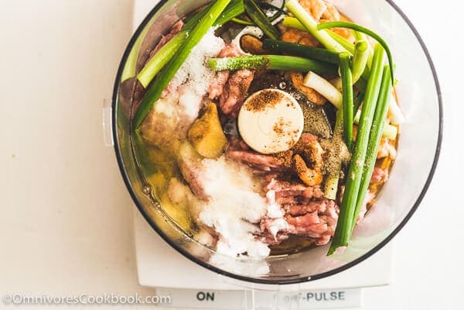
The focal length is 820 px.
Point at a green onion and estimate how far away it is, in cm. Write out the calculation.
Position in the image: (358, 154)
Edge pixels: (332, 253), (381, 47)
Size in pixels = √((381 − 332)² + (253 − 47)²) = 212 px
Actual size ≈ 12.7 cm
Distance from the camera = focal length × actual size ÷ size in pixels = 820 × 12.7 ÷ 212 = 49.1 cm
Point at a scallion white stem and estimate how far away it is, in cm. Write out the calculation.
Position in the image: (323, 88)
Edge pixels: (306, 74), (341, 102)
Size in pixels = √((341 − 306)² + (102 − 74)²) = 45 px
Actual size ≈ 2.7 cm
Distance from the camera = focal length × actual size ÷ size in pixels = 820 × 2.7 ÷ 45 = 49.2 cm
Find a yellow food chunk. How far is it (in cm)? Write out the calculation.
Position in the image: (208, 133)
Edge pixels: (207, 104), (209, 157)
Size in pixels = √((209 − 207)² + (157 − 104)²) = 53 px
Actual size ≈ 3.2 cm
Distance from the camera = focal length × actual size ÷ size in pixels = 820 × 3.2 ÷ 53 = 49.5 cm
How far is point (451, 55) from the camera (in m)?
0.573
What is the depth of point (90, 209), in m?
0.569
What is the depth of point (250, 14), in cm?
50.8
